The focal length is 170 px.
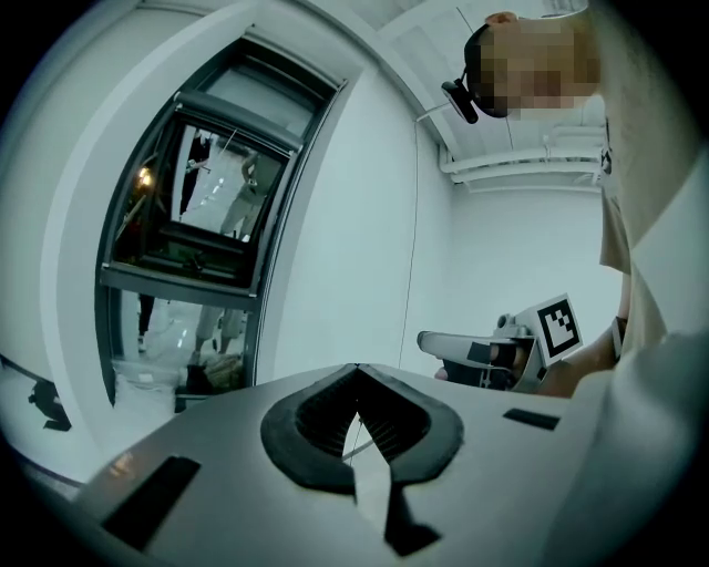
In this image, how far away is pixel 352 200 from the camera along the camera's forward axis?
2.288ft

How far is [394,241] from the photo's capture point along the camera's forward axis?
3.050ft

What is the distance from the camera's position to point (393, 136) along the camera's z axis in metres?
0.849

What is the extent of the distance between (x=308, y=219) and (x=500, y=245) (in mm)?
1686

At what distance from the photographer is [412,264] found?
3.566 ft

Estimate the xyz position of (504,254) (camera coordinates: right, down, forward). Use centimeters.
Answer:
(137.2, -27.2, 123.3)

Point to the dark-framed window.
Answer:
[187,210]

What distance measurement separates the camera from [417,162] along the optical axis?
105.0 centimetres

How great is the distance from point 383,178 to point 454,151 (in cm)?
114.4

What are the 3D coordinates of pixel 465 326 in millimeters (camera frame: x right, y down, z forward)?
(1035, 402, 1386)

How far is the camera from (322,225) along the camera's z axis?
2.017 feet

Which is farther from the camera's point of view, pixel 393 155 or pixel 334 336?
pixel 393 155

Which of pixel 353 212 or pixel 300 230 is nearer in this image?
pixel 300 230

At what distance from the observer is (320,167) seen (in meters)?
0.572

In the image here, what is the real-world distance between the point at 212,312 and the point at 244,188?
684 mm

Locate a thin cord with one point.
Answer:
[412,244]

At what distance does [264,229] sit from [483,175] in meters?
1.868

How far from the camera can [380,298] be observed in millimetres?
895

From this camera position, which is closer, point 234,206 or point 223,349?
point 234,206
